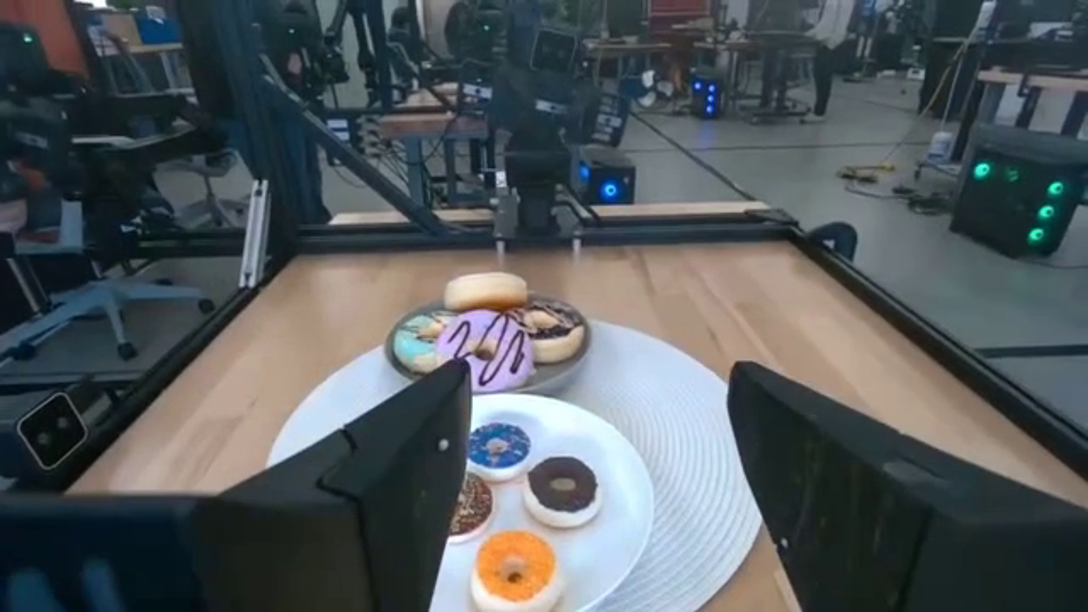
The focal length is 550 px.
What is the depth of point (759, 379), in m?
0.096
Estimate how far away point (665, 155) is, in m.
4.279
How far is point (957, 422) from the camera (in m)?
0.432
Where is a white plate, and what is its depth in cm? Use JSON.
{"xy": [599, 549], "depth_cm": 32.6}
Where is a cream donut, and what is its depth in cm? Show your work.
Position in the image: (493, 289)
Edge pixels: (446, 291), (527, 291)
Apparent size = 527 - 446 = 81 px
True size ~ 7.9 cm
Distance = focal length * true size / apparent size = 550 * 7.9 / 81 = 53.6 cm
